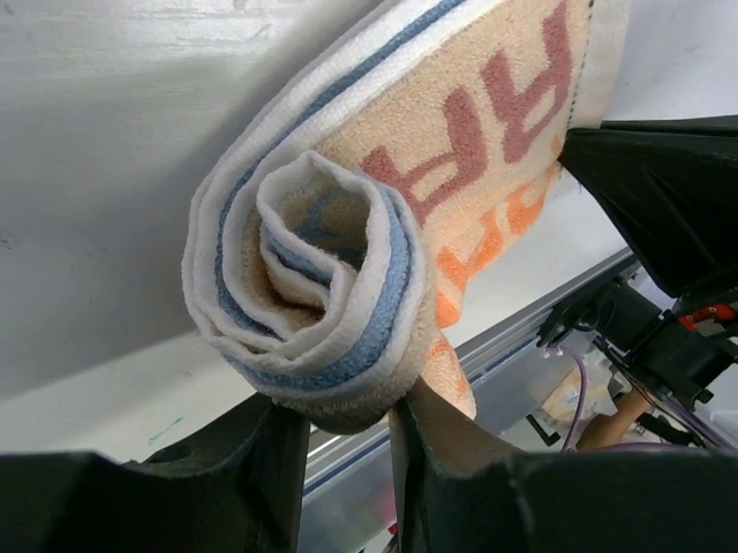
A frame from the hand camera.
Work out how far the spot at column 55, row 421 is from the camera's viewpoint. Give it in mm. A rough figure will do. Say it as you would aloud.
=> One hundred thirty millimetres
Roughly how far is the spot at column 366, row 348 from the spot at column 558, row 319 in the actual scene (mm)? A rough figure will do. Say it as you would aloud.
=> Four hundred eighteen millimetres
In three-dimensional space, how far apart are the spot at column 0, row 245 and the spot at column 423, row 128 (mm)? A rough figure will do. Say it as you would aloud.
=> Ninety-nine millimetres
